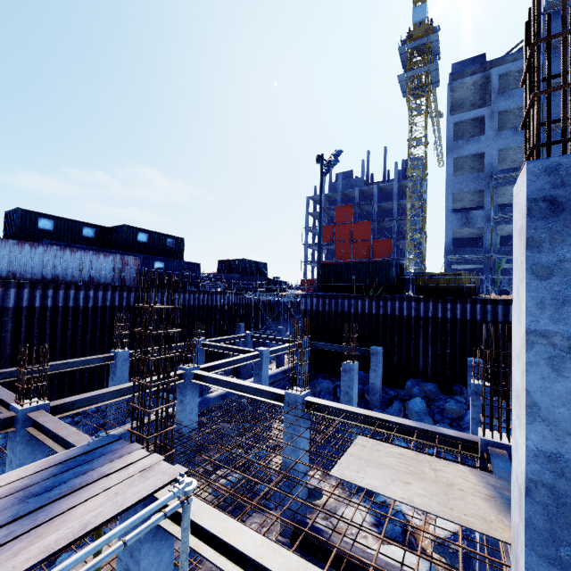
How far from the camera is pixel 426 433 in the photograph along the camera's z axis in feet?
23.0

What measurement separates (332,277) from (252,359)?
11.0 m

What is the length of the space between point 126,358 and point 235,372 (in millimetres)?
12088

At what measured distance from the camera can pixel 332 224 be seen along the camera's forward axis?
62688mm

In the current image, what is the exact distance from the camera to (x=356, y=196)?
62.0 m

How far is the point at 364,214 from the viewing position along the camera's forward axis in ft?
214

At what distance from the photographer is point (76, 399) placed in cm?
800

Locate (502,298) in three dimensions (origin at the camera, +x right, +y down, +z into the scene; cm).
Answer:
(1313, 78, 1725)

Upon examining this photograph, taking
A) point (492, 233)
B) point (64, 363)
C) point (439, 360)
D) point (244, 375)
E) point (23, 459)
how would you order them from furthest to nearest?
point (492, 233)
point (244, 375)
point (439, 360)
point (64, 363)
point (23, 459)

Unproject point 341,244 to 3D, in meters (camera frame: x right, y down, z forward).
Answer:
(11.96, -8.90, 61.22)

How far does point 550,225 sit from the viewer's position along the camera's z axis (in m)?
2.04

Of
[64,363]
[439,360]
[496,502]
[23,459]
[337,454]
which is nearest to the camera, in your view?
[496,502]

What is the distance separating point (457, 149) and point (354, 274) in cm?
2181

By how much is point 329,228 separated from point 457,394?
49.8 metres

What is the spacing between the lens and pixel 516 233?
8.11 feet

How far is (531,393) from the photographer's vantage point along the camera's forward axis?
2043mm

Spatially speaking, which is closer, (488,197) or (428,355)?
(428,355)

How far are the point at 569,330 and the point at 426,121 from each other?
5241cm

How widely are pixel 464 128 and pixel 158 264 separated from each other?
37.3 meters

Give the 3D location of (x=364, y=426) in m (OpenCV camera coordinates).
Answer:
(1.98, 3.55, 7.16)

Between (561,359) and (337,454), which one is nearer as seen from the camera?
(561,359)

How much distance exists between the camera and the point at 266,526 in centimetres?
902

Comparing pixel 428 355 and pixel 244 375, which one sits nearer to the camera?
pixel 428 355
